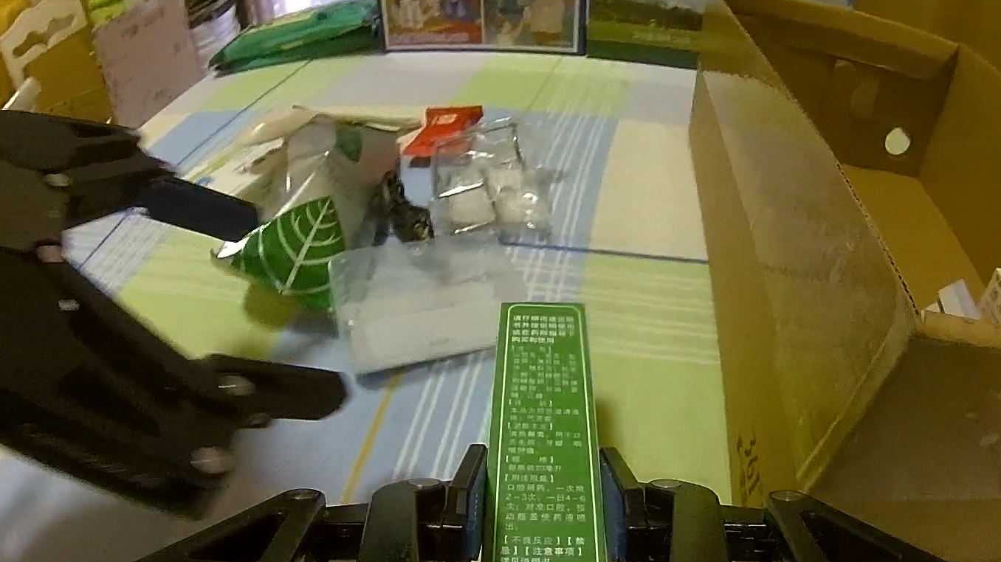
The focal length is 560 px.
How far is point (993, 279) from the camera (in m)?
0.24
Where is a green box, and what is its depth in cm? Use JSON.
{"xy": [545, 560], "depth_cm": 11.3}
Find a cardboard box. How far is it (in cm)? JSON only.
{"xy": [979, 441], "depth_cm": 10.3}
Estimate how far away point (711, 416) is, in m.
0.23
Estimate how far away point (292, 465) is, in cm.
20.8
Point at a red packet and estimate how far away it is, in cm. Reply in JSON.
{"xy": [442, 122], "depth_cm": 37.5}
